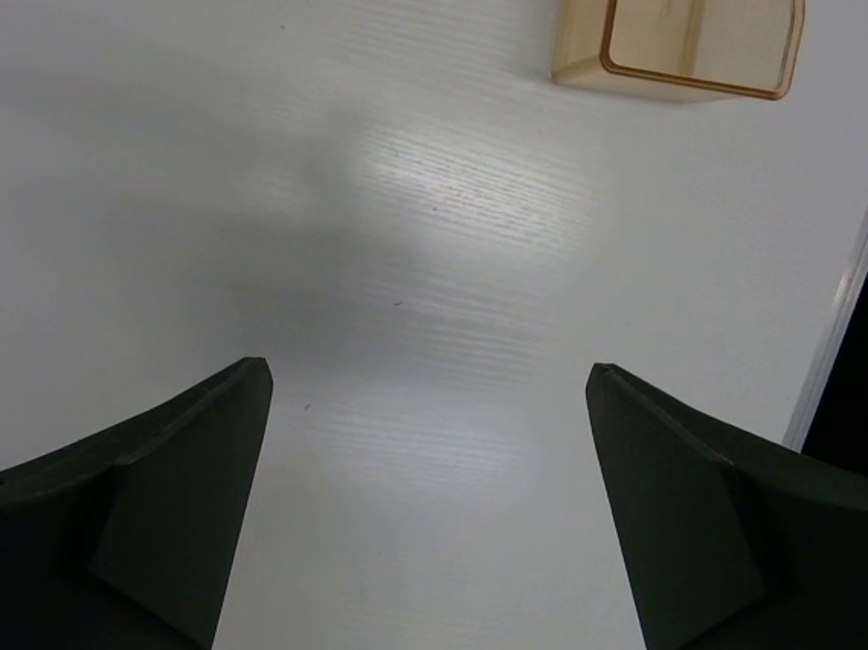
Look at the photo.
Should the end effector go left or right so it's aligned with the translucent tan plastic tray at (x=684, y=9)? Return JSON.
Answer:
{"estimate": "right"}
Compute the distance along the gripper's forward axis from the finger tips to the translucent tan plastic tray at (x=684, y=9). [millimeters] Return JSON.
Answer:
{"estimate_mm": 202}
